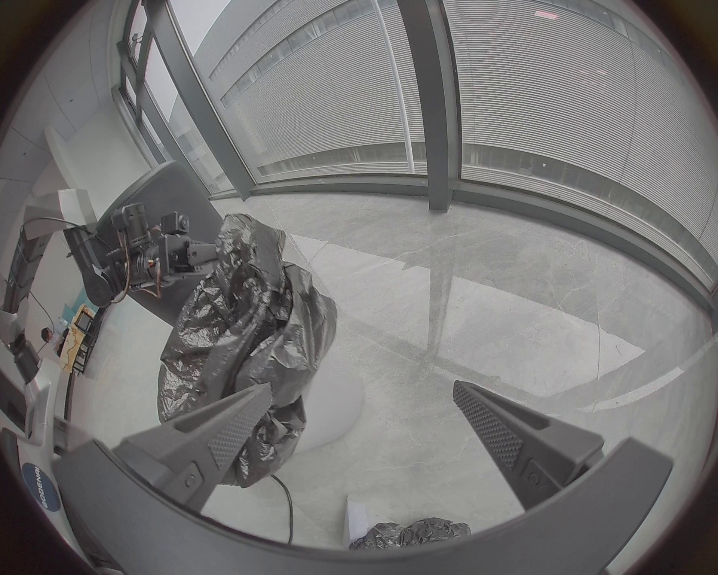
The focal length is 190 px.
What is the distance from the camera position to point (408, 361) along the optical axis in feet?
1.128

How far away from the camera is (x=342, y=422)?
0.305 metres

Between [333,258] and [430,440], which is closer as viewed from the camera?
[430,440]

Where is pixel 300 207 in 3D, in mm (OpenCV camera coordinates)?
(-283, -392, 881)

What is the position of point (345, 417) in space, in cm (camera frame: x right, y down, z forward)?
(-2.3, 23.2, 30.9)

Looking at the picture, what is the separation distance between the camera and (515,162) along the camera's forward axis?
1.380ft

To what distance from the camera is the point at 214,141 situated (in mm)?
975

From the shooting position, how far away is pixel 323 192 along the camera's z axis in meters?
0.921

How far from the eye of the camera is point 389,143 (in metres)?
0.622

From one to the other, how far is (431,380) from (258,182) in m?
1.576

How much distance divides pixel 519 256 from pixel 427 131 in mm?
407

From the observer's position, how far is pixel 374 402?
315mm

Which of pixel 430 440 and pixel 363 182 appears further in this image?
pixel 363 182

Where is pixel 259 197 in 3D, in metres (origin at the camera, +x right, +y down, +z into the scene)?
(-0.718, -0.660, 1.234)

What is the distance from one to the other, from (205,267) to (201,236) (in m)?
0.191

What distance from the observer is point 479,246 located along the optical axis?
454 millimetres

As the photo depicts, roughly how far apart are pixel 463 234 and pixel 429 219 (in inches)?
4.83

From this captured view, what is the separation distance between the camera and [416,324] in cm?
38.3

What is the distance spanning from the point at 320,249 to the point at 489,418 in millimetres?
615

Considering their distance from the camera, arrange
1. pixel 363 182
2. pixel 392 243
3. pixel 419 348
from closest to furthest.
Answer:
pixel 419 348 < pixel 392 243 < pixel 363 182

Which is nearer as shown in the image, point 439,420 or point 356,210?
point 439,420

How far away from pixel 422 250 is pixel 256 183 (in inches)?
54.81

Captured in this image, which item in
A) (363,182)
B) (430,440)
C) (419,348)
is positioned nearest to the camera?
(430,440)
